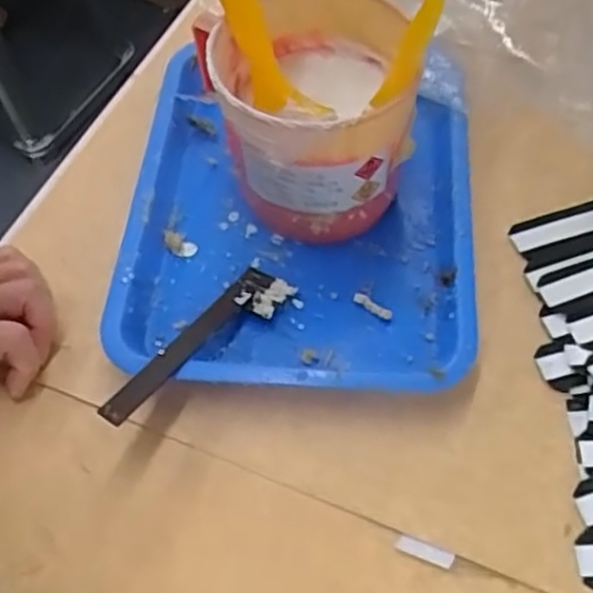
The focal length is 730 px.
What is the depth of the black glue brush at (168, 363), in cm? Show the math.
Opposite edges: (117, 426), (275, 277)
Physical size parallel to the image plane ≈ 12.9 cm
Apparent size = √((275 - 117)² + (426 - 277)²) = 217 px
Depth = focal length × physical size / apparent size = 730 × 12.9 / 217 = 43.4 cm
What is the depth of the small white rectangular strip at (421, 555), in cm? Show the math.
Opposite edges: (397, 540), (453, 563)
Physical size parallel to the image plane ≈ 3.2 cm
Apparent size = √((453 - 397)² + (563 - 540)²) = 61 px
Depth = focal length × physical size / apparent size = 730 × 3.2 / 61 = 38.3 cm
